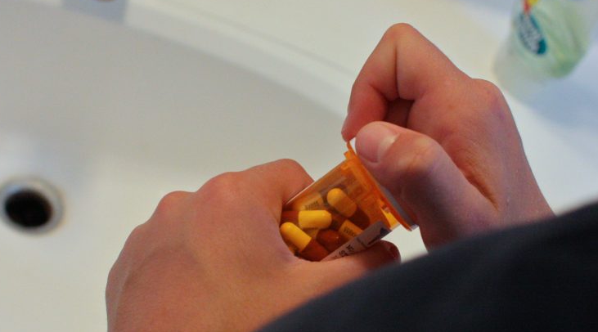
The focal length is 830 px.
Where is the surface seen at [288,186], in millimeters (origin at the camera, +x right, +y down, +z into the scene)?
(-5, 10, 416)

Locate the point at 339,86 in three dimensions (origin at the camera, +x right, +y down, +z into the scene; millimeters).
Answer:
(28, -54, 570)

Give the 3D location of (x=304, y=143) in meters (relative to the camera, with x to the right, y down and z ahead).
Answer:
(0.00, -0.02, 0.60)

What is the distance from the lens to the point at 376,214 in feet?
1.20

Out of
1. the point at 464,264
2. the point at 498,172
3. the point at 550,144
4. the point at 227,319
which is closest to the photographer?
the point at 464,264

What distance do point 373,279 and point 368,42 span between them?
42cm

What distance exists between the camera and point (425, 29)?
2.09ft

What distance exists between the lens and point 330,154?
1.94ft

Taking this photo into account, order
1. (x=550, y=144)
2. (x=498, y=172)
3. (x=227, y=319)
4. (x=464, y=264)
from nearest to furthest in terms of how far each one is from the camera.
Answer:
(x=464, y=264)
(x=227, y=319)
(x=498, y=172)
(x=550, y=144)

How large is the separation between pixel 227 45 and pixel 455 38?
0.59ft

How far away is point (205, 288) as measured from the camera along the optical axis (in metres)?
0.35

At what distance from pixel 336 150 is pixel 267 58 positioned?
8 cm

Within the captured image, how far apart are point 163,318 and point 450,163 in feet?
0.44

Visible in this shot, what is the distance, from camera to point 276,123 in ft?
1.99

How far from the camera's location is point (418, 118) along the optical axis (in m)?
0.43

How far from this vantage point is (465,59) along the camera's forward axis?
2.04ft

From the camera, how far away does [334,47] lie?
0.60 metres

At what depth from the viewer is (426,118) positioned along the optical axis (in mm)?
421

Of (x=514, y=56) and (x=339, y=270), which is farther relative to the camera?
(x=514, y=56)

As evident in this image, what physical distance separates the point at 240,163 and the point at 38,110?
158 millimetres

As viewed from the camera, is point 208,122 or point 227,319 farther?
point 208,122

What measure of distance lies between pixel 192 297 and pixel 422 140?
4.6 inches

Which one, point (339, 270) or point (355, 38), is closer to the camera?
point (339, 270)
